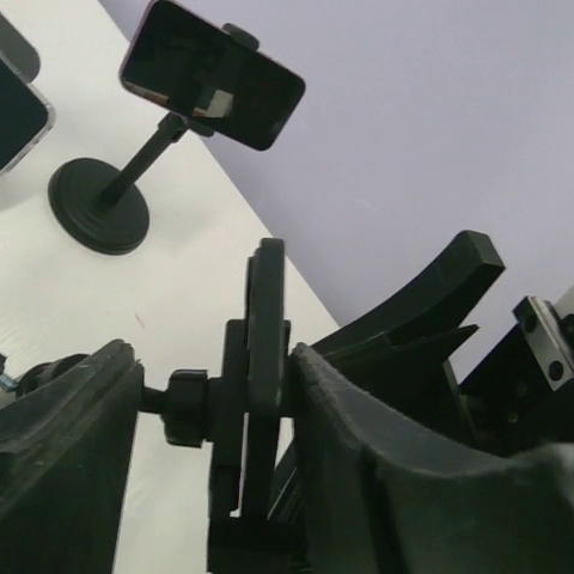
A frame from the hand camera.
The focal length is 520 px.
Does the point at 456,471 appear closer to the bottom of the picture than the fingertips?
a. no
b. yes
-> b
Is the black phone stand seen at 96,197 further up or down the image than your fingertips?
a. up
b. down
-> a
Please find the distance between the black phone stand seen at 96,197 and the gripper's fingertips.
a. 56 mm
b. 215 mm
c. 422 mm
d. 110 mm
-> c
